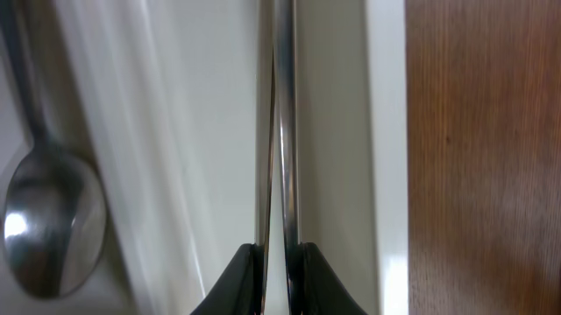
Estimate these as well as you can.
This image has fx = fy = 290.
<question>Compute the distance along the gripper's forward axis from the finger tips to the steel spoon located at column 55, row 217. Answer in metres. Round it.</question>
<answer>0.03</answer>
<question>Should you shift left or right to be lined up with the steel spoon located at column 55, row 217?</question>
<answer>left</answer>
